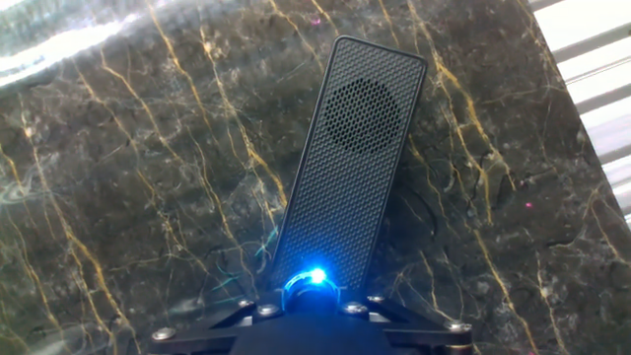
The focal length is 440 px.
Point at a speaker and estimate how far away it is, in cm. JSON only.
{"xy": [376, 74], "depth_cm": 25.7}
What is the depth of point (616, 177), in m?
0.310
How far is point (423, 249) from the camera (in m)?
0.316
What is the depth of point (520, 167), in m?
0.311
